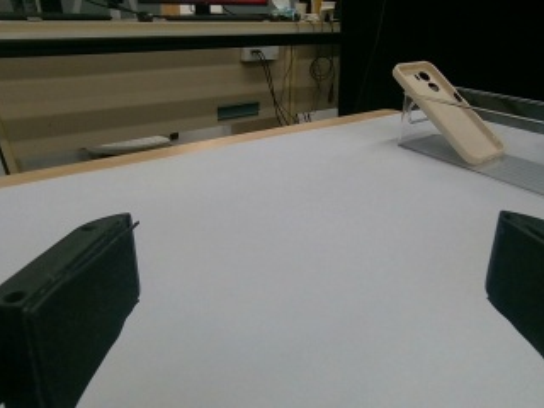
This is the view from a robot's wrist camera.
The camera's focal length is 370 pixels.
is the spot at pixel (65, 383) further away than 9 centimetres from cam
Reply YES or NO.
NO

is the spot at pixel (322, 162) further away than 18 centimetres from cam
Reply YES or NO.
YES

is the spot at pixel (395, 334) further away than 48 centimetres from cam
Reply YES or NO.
NO

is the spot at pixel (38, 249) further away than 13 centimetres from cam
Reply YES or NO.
YES

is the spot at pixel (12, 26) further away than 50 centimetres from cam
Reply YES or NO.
YES

